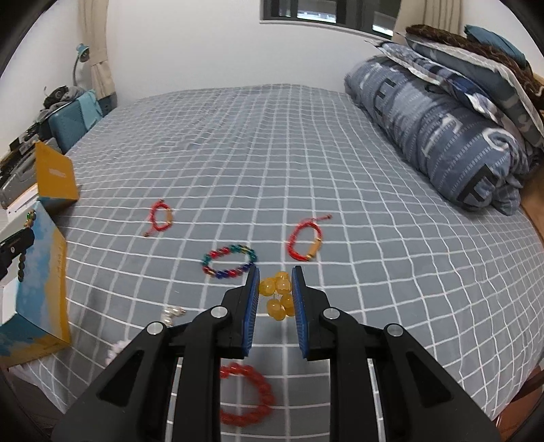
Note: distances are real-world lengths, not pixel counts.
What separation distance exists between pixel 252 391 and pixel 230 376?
29mm

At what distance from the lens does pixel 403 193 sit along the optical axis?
41.8cm

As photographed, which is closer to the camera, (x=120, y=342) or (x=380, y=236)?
(x=120, y=342)

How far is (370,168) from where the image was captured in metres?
0.495

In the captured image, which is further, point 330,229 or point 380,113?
point 380,113

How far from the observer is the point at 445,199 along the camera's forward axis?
42.4 centimetres

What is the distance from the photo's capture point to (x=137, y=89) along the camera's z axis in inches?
34.70

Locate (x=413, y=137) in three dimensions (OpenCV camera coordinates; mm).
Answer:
(385, -238, 471)

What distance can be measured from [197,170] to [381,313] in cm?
46.0

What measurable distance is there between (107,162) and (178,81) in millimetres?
699

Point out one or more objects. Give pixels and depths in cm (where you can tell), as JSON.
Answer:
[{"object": "yellow-bead bracelet", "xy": [277, 295]}, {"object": "multicoloured bead bracelet", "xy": [228, 260]}, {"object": "rolled blue quilt", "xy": [442, 133], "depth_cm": 35.5}, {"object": "red bead bracelet", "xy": [246, 394]}]

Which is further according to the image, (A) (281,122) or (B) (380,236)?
(A) (281,122)

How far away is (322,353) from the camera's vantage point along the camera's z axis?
0.202 feet

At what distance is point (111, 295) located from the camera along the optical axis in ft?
0.707

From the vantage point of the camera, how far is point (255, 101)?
82.0 cm

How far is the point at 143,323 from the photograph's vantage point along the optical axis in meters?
0.199

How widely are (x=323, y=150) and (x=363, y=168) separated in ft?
0.418

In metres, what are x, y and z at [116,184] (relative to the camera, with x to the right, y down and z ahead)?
(-0.414, -0.095, 0.415)
